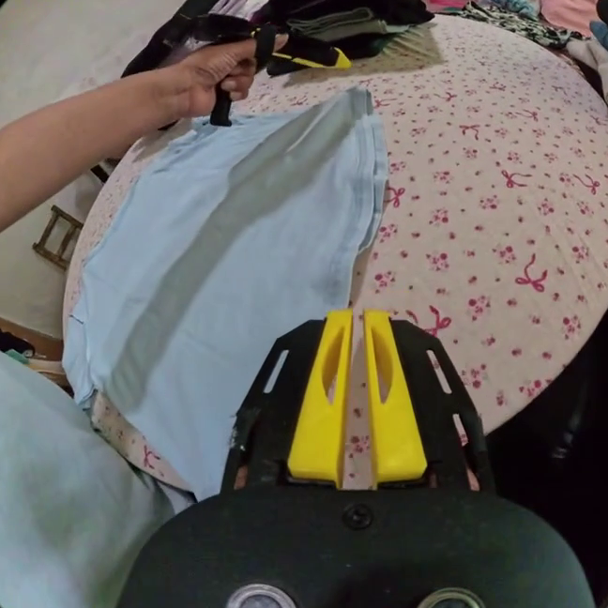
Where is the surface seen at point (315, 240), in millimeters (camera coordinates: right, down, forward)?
(10, -61, 251)

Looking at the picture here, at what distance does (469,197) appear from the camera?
205 mm

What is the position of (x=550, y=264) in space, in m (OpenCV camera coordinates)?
(0.201, -0.037, 0.153)

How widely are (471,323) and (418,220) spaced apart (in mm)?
107

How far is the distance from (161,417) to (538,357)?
365mm

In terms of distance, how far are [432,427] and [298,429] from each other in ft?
0.122

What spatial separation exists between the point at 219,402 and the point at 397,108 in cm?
42.1

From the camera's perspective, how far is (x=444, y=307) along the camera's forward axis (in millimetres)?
183

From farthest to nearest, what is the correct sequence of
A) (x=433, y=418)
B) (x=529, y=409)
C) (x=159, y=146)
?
(x=159, y=146) → (x=529, y=409) → (x=433, y=418)

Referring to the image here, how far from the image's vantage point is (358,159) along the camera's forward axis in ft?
0.893

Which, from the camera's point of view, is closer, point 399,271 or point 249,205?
point 399,271

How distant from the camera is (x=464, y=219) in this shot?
7.86 inches

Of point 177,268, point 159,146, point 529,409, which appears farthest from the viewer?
point 159,146

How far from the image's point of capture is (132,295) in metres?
0.370

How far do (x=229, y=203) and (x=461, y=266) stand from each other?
0.292 meters

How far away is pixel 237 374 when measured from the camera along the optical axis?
0.780 ft

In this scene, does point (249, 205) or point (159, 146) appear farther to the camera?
point (159, 146)

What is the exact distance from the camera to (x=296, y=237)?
0.264 metres

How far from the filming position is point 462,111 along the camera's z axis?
249 millimetres

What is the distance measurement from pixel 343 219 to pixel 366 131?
0.146m

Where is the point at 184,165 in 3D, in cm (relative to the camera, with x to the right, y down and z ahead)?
(-24.9, -27.3, 47.1)

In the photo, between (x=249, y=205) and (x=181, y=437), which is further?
(x=249, y=205)

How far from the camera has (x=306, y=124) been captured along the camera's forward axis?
342mm
